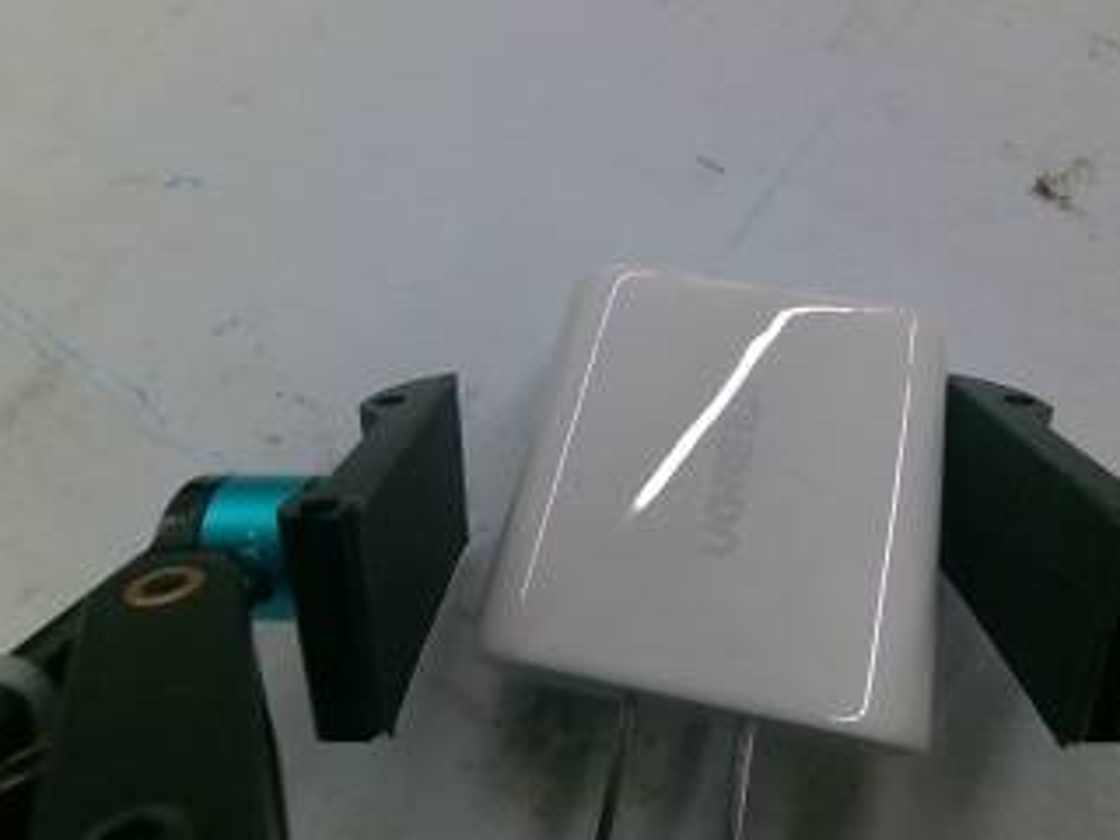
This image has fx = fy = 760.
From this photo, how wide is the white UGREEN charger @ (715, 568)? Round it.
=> 4 cm
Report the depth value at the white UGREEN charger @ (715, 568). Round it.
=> 8 cm
